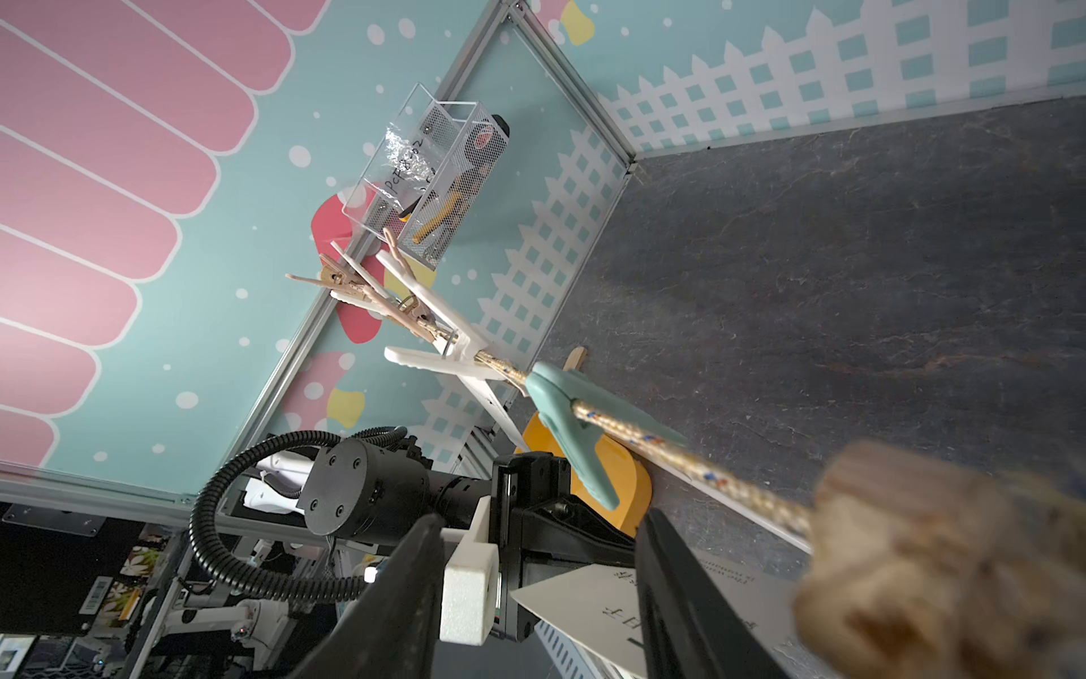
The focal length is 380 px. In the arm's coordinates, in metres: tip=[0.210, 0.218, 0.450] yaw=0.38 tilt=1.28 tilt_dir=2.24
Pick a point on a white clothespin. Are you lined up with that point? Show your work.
White clothespin: pixel (458, 369)
Spot straight below the gripper: (868, 641)
Gap right in the picture ≈ -0.055 m
Gap up in the picture ≈ 0.078 m
Picture right, in the arm's axes = (cos(yaw), sin(yaw)) = (cos(0.38), sin(0.38)) = (0.929, 0.371)
Picture up, in the arm's axes = (-sin(yaw), cos(yaw)) = (-0.371, 0.929)
Move = gap right · picture right + gap up · picture up = -0.055 · (0.929, 0.371) + 0.078 · (-0.371, 0.929) = (-0.080, 0.052) m
Goal = tip + move = (0.210, 0.218) + (-0.080, 0.052) = (0.130, 0.270) m
Distance to move = √((-0.080)² + 0.052²) = 0.095 m
Lined up (within 0.02 m)? 0.095 ≥ 0.02, so no
